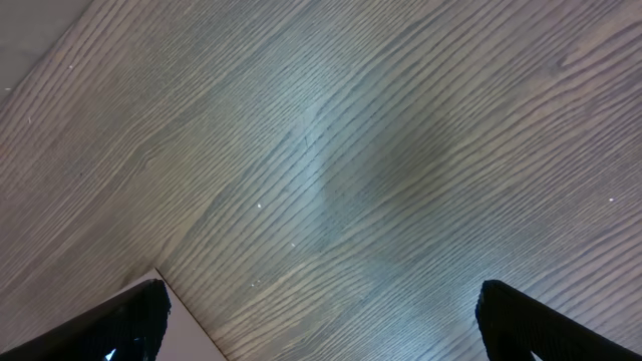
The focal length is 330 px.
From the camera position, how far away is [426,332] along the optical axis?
1.182 feet

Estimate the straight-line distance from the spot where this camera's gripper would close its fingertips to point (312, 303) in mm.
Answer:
298

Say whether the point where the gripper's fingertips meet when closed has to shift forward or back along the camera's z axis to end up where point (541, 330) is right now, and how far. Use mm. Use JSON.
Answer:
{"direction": "back", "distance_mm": 27}

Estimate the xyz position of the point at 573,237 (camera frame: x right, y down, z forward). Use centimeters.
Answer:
(26.0, 5.9, 32.8)

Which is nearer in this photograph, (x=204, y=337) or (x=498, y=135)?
(x=498, y=135)

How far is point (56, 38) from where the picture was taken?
0.369 meters

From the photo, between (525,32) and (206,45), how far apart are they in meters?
0.323

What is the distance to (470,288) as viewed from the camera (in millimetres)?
348

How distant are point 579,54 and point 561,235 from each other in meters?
0.177

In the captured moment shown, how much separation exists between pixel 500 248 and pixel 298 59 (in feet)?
0.948

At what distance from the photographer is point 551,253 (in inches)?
13.10

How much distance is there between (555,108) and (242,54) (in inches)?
12.64

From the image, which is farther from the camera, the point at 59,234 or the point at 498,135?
the point at 59,234

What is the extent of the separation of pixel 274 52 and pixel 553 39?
0.896ft

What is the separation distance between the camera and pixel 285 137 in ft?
1.156

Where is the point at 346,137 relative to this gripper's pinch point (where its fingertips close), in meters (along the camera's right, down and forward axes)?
(0.030, -0.078, 0.249)

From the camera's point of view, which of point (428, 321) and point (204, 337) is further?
point (204, 337)

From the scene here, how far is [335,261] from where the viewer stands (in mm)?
363

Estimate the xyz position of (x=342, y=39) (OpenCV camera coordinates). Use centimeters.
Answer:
(2.5, -14.3, 33.2)

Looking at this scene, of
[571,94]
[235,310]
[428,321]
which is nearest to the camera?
[571,94]

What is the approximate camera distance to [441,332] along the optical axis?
35.8cm

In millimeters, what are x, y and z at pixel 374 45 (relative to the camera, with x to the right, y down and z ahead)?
(57, -135, 329)

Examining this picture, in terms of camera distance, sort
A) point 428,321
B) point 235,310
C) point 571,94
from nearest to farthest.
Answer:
point 571,94, point 428,321, point 235,310

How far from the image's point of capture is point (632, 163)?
1.027 feet

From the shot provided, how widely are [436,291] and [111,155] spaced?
40.2cm

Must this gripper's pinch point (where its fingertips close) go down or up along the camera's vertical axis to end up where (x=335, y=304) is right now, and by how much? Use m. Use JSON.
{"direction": "down", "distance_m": 0.108}

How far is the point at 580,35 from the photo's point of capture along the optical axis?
305mm
